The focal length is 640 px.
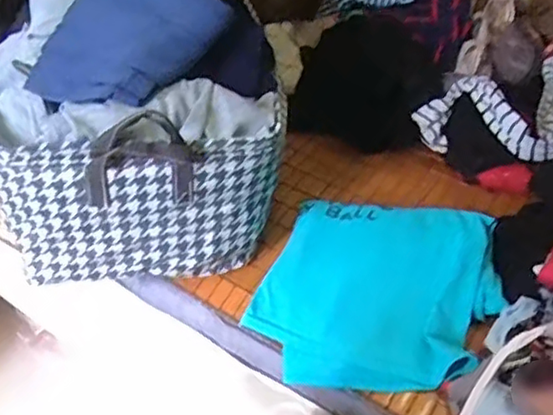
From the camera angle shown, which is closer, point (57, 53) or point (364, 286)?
point (57, 53)

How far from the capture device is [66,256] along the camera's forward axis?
691 millimetres

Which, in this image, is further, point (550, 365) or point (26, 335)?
point (26, 335)

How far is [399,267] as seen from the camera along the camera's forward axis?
2.348ft

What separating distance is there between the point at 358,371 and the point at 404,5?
1.994 feet

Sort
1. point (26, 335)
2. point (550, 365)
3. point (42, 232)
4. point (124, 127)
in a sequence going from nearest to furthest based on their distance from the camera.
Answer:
point (550, 365), point (124, 127), point (42, 232), point (26, 335)

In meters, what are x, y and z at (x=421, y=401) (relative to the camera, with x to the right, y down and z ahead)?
(0.144, 0.192, 0.649)

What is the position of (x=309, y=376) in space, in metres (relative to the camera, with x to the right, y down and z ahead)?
(0.035, 0.178, 0.682)

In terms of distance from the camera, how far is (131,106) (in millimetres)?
609

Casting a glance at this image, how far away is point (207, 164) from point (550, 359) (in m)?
0.35

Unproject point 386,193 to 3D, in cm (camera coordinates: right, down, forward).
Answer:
(15.2, -1.9, 87.9)

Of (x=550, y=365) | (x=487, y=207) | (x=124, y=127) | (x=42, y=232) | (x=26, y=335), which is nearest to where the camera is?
(x=550, y=365)

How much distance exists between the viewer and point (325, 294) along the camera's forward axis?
71.9cm

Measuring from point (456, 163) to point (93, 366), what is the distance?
70.0 cm

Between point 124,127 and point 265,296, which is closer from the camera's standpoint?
point 124,127

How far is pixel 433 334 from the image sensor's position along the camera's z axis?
0.67 m

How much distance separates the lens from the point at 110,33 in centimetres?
60.8

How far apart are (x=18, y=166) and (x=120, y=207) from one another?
0.11 m

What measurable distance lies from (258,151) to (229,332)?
22.3 cm

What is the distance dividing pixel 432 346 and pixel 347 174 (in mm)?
299

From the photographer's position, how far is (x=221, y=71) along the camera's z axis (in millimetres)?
647

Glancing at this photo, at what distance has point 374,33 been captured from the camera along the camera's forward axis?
3.235ft

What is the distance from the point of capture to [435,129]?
2.882 feet
